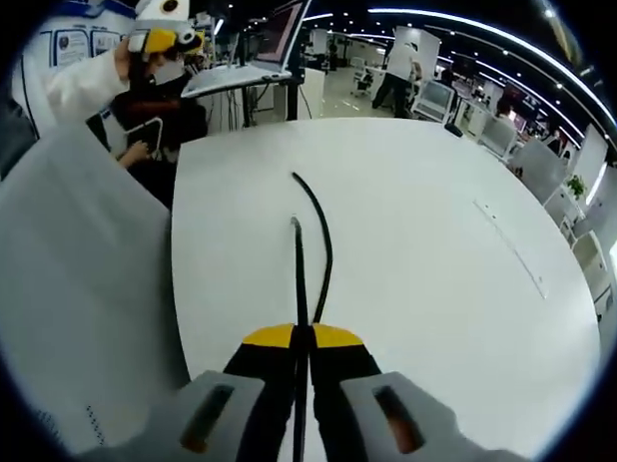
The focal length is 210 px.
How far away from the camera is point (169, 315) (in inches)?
7.83

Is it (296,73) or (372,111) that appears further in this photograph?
(372,111)

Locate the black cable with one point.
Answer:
(298, 270)

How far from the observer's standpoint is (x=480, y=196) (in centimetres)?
39.1

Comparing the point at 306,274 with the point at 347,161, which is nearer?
the point at 306,274

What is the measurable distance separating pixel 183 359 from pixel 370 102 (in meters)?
4.585

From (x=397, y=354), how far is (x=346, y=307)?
78mm

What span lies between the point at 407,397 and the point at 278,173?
1.198 ft

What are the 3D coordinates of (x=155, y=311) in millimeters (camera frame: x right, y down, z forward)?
(-177, 94, 183)

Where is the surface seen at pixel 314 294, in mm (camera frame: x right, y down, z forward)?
(7, 69, 219)

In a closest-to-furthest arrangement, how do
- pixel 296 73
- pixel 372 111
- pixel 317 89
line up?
pixel 296 73 → pixel 317 89 → pixel 372 111

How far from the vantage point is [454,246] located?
277 mm

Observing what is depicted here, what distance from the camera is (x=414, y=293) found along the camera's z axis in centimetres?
22.4

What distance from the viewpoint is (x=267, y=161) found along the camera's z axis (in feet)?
1.275

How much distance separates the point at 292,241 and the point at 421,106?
2815mm

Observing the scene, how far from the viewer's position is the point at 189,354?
16.0 centimetres

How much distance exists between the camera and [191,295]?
8.03 inches

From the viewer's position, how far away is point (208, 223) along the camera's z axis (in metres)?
0.277
